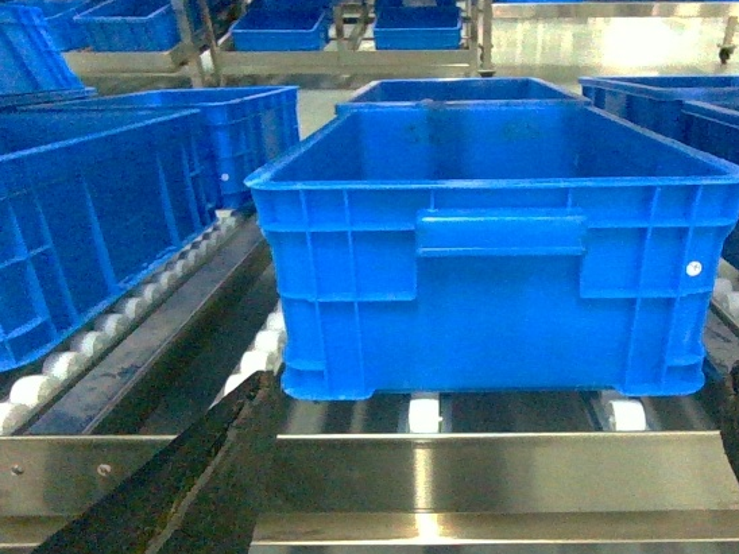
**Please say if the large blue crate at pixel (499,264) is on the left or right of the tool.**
right

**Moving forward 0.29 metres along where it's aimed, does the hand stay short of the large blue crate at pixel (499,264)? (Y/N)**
N

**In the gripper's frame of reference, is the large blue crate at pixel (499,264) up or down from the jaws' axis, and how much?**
down 0.094 metres

